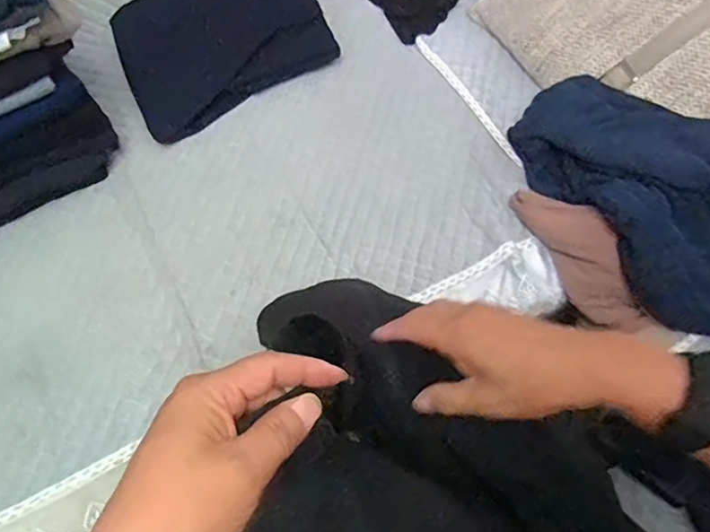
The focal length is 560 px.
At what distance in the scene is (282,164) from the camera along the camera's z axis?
0.90 meters

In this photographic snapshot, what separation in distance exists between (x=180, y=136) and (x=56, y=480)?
1.784 ft

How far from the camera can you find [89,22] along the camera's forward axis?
3.226 feet

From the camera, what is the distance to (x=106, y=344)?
29.37 inches

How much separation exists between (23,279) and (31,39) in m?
0.34

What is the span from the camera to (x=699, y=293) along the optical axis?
802 mm

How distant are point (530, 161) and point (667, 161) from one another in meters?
0.18

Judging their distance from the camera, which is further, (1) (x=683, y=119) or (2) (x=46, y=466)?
(1) (x=683, y=119)

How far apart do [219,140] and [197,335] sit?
34.5 cm

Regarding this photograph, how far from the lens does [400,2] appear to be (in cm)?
108.4

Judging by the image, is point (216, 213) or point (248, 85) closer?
point (216, 213)

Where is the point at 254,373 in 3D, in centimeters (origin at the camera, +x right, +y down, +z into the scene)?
(-5.5, 5.9, 30.4)

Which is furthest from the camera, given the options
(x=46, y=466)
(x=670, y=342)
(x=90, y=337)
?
(x=670, y=342)

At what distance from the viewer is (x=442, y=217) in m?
0.88

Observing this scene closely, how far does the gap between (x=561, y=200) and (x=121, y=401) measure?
686 millimetres

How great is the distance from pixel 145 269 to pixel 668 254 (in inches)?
28.70

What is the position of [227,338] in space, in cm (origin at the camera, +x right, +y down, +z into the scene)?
(-17.4, 9.8, 75.2)

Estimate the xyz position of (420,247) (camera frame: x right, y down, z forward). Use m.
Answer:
(0.096, -0.029, 0.849)

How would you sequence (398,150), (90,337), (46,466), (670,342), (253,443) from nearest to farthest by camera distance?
(253,443) → (46,466) → (90,337) → (670,342) → (398,150)

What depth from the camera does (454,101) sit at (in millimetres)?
998

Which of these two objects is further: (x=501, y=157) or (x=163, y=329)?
(x=501, y=157)

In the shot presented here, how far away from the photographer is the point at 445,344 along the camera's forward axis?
422 millimetres

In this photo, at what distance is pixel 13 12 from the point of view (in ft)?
2.06
